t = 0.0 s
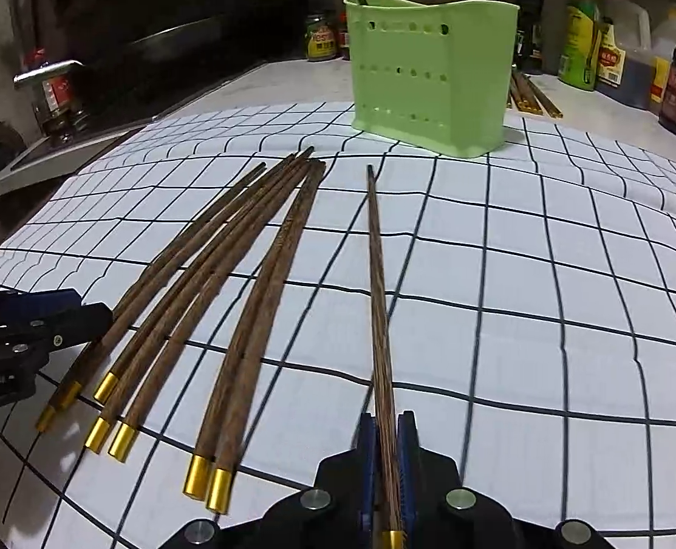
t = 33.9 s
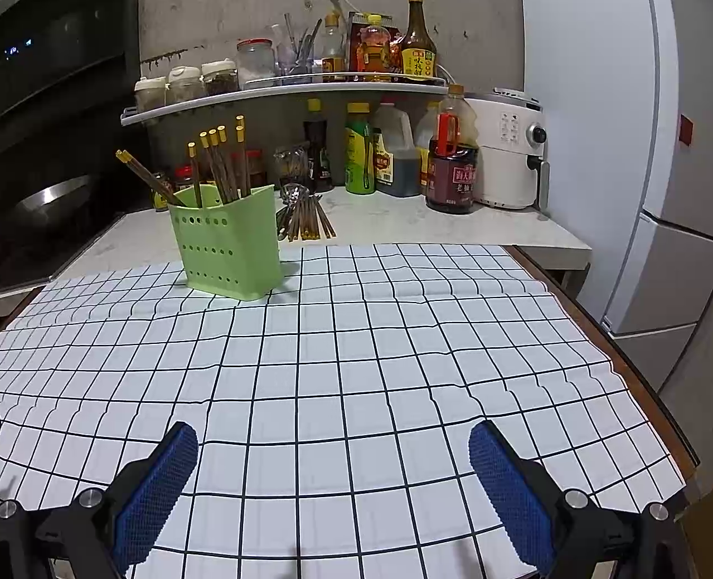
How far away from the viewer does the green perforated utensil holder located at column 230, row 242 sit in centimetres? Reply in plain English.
Roughly 39.1 cm from the viewpoint.

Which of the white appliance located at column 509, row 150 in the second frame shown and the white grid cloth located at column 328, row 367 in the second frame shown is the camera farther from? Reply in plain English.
The white appliance is further.

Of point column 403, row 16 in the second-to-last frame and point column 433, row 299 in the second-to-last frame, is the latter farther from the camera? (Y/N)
N.

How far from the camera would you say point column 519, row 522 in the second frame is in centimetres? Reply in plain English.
Point column 519, row 522 in the second frame sits about 6.6 cm away.

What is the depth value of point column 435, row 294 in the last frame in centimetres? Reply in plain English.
Approximately 44.0 cm.

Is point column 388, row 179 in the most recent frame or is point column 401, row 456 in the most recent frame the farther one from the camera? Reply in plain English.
Point column 388, row 179 in the most recent frame is farther.

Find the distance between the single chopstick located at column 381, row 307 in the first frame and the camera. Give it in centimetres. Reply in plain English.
It's about 16.6 cm away.

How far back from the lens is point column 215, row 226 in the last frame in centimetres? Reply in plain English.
Point column 215, row 226 in the last frame sits about 38.7 cm away.

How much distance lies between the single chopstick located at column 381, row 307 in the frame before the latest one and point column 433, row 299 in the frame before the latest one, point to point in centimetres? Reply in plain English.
The distance is about 2.5 cm.

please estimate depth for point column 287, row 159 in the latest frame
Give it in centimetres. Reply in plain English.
81.7 cm from the camera.

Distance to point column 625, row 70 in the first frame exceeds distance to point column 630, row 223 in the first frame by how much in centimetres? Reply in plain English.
The gap is 26.3 cm.

